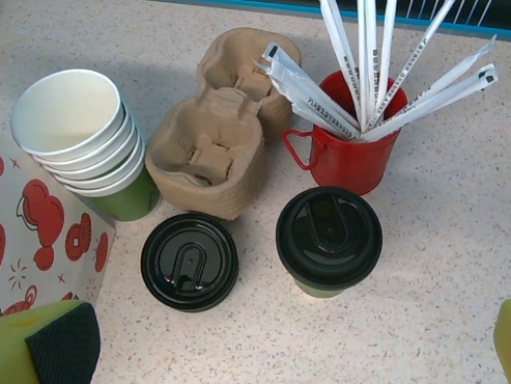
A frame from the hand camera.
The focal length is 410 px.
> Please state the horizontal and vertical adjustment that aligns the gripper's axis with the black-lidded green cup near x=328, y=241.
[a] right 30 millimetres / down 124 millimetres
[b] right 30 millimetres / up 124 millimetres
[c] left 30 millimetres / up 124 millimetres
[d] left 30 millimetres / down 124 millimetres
a
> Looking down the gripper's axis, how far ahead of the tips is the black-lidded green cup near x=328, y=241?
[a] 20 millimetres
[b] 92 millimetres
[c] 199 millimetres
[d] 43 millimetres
c
